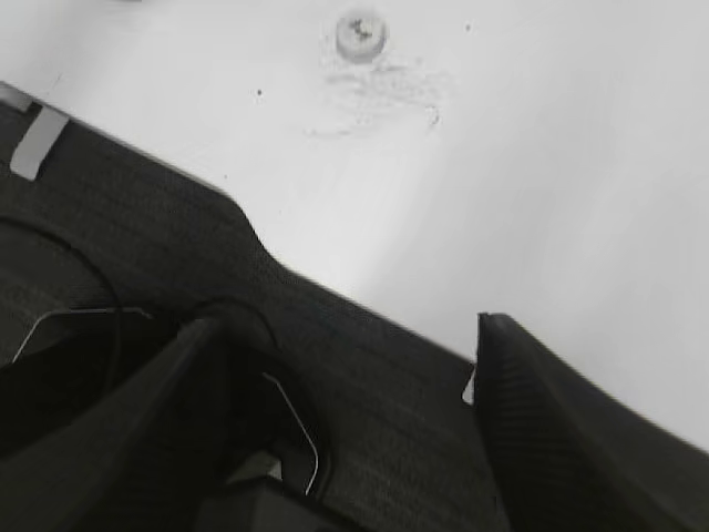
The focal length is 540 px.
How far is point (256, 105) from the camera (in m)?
0.332
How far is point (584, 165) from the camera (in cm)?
32.2
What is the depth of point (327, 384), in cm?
105.0
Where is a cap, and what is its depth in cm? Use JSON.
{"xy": [362, 33], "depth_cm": 34.0}
